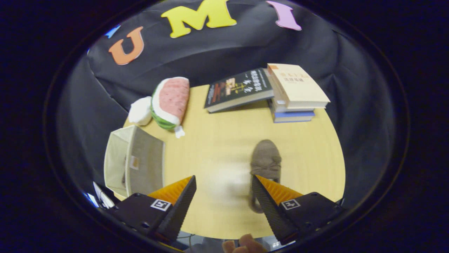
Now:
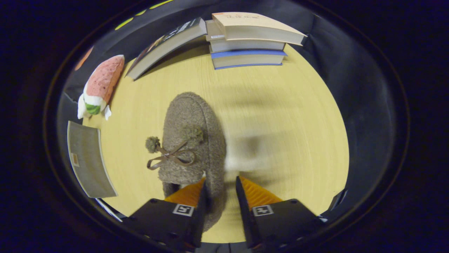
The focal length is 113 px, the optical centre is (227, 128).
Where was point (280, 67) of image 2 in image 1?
[309, 122]
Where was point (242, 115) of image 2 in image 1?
[288, 152]
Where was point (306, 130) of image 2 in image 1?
[317, 161]
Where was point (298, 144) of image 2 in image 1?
[312, 168]
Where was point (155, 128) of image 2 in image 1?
[236, 154]
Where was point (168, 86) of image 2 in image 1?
[243, 127]
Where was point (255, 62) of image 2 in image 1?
[296, 119]
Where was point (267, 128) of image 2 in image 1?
[299, 159]
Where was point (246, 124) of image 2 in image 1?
[289, 157]
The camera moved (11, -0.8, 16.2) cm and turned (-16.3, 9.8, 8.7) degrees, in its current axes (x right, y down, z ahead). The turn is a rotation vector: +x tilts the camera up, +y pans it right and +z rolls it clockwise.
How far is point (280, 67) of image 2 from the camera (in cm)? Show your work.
Same point in image 1: (309, 122)
Lens distortion: too large to triangulate
Estimated depth ≈ 20.3 cm
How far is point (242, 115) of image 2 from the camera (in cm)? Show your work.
Same point in image 1: (288, 152)
Lens distortion: too large to triangulate
Estimated depth ≈ 17.7 cm
